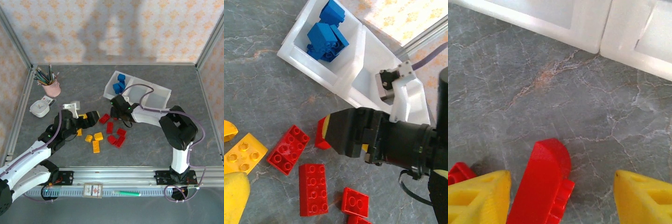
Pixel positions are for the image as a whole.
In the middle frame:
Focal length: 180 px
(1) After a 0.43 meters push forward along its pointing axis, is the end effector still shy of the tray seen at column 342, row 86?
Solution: No
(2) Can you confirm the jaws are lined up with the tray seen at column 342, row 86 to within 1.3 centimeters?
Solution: No
